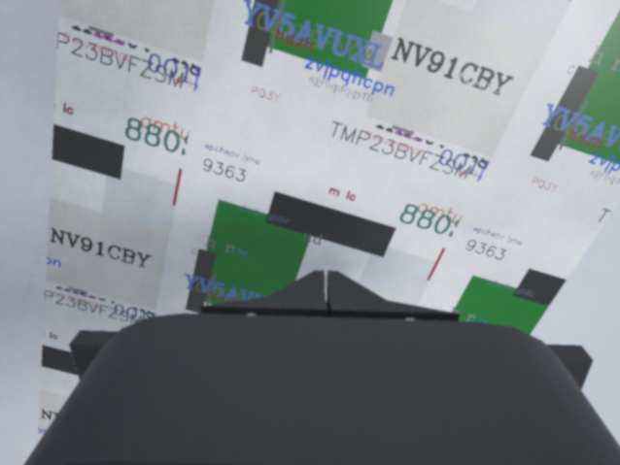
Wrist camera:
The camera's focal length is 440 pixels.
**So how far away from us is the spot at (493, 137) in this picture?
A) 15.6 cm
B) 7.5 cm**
A

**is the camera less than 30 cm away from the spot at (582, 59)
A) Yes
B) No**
A

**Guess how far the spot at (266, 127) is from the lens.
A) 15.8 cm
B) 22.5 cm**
A

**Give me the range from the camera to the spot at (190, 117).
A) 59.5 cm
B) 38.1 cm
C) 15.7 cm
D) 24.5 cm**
C

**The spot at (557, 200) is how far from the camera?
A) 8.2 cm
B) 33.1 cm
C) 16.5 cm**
C

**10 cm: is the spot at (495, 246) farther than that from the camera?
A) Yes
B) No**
A

